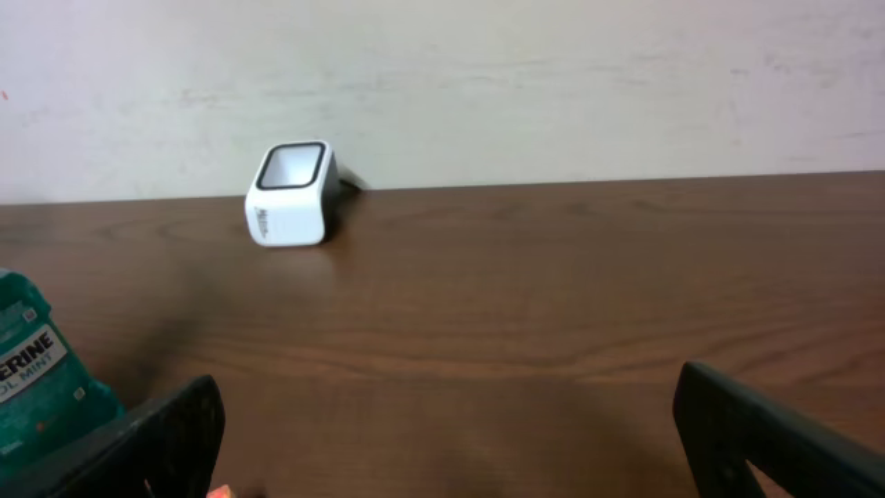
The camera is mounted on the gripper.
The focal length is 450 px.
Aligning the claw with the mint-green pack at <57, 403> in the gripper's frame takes 22.5 cm left and 12.1 cm down.
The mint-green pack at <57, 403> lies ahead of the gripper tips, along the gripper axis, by 12.6 cm.
